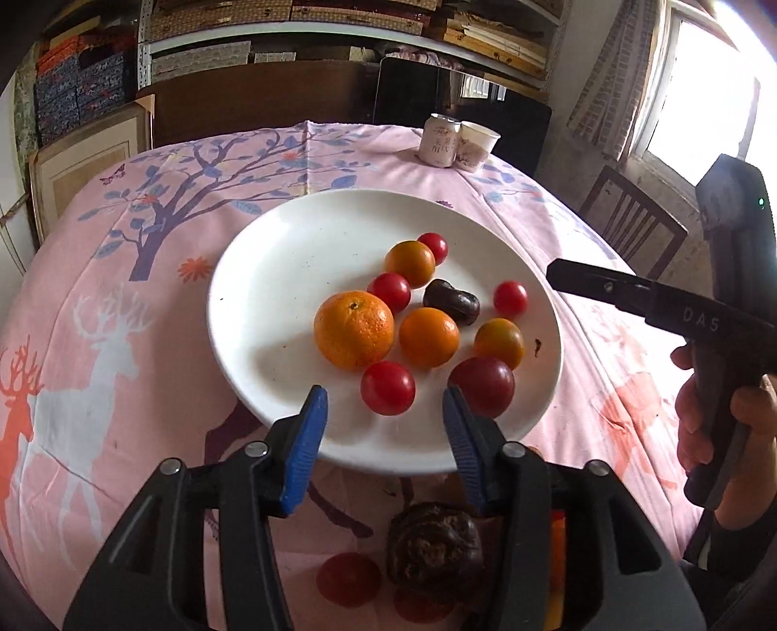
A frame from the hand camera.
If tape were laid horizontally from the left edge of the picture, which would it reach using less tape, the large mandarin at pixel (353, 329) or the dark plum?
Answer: the large mandarin
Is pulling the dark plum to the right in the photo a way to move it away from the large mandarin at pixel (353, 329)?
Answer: yes
